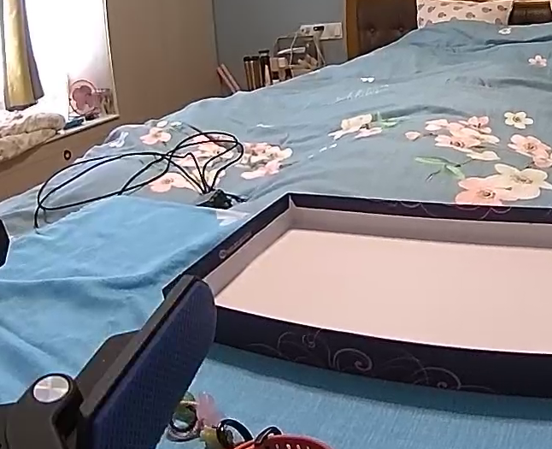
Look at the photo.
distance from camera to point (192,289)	4.3 inches.
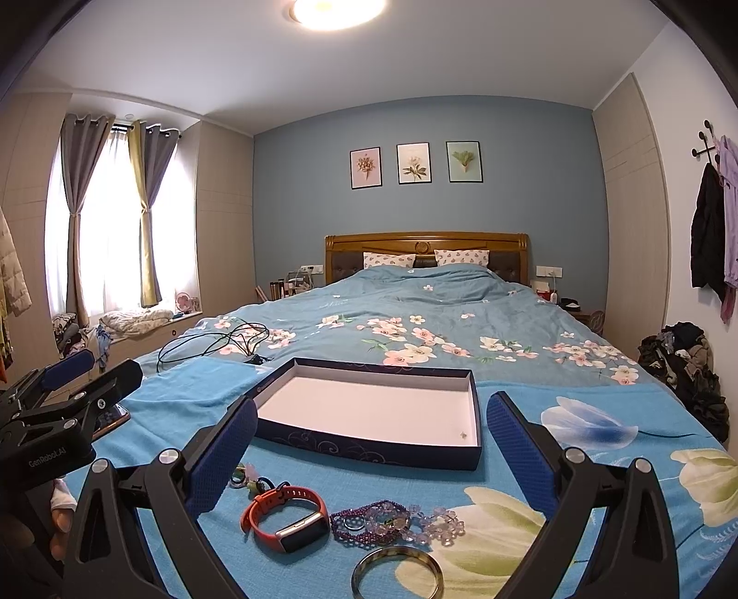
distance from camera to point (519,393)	14.5 inches.
